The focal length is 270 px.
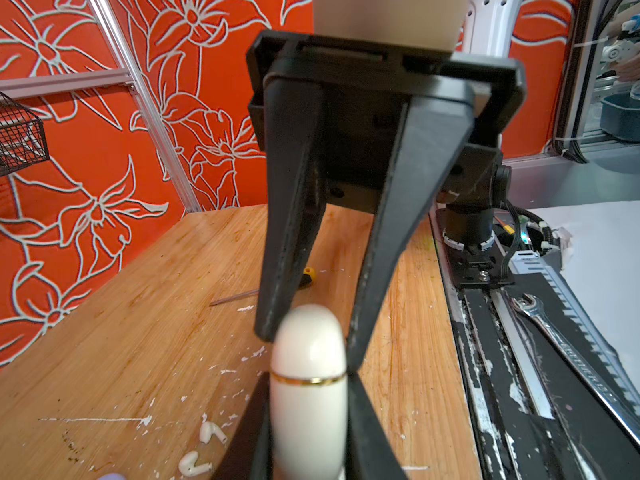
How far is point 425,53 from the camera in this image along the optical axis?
9.6cm

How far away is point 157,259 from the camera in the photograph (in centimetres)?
64.8

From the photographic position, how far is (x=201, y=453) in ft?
0.898

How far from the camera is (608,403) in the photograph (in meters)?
0.238

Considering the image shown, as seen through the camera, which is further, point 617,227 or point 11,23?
point 11,23

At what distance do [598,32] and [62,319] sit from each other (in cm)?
114.0

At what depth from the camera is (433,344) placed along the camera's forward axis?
31.7cm

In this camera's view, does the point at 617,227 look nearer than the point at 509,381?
No

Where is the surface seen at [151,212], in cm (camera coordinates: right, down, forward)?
(-50.2, -7.8, 77.2)

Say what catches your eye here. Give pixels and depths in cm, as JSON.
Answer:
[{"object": "cream charging case", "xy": [309, 420], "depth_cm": 6.7}]

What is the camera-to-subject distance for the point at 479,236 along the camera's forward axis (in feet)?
1.336

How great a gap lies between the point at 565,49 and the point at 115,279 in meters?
1.052

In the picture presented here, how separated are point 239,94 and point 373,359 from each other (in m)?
0.682

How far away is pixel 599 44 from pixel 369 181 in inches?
27.00

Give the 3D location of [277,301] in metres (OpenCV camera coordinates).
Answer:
(-0.013, 0.017, 0.081)

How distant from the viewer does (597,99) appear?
658 millimetres

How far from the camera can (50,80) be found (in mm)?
528

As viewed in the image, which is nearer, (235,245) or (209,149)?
(235,245)
